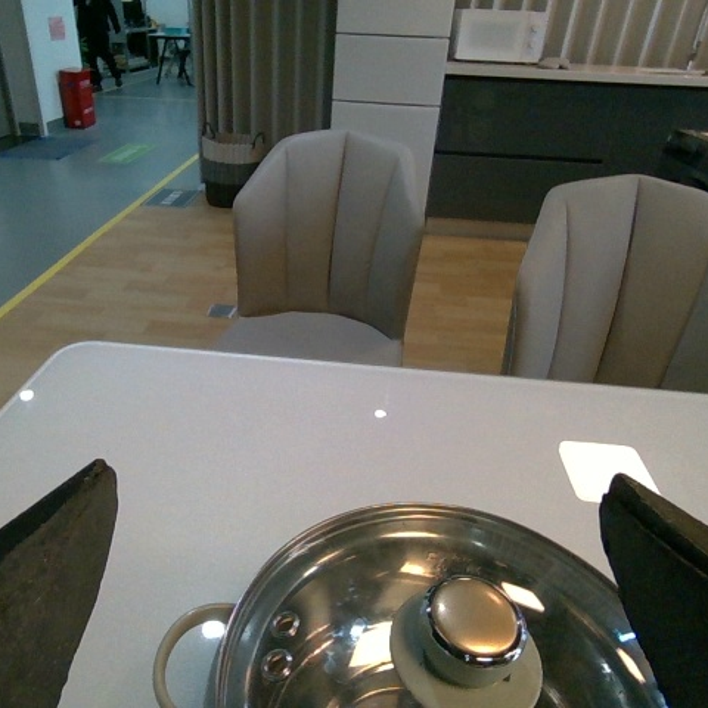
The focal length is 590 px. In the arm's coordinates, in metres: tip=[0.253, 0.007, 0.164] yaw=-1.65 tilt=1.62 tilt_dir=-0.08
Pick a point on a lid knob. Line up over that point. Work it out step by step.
Lid knob: at (474, 621)
Where the gripper would land: below the image
Error right in the image ≈ 0.074 m
Error up in the image ≈ 0.101 m
Image right, in the arm's axes = (cos(yaw), sin(yaw)) = (cos(-1.65), sin(-1.65)) = (-0.079, -0.997)
Image up, in the arm's axes = (-sin(yaw), cos(yaw)) = (0.997, -0.079)
Move = error right · image right + error up · image up = 0.074 · (-0.079, -0.997) + 0.101 · (0.997, -0.079) = (0.095, -0.082) m
Target = tip + move = (0.253, 0.007) + (0.095, -0.082) = (0.348, -0.075) m
Length of the move = √(0.095² + (-0.082)²) = 0.125 m
Lined up to begin with (within 0.02 m)? 0.125 ≥ 0.02, so no
